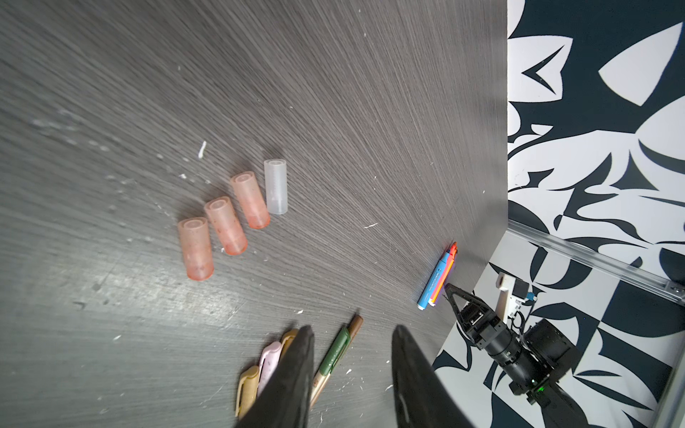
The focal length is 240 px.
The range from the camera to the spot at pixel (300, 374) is 73 millimetres.
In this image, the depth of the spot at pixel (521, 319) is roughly 745 millimetres.
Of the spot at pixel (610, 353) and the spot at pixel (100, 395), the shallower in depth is the spot at pixel (100, 395).
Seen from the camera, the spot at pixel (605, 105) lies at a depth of 389 millimetres.
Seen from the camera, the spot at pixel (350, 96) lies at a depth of 202 millimetres.
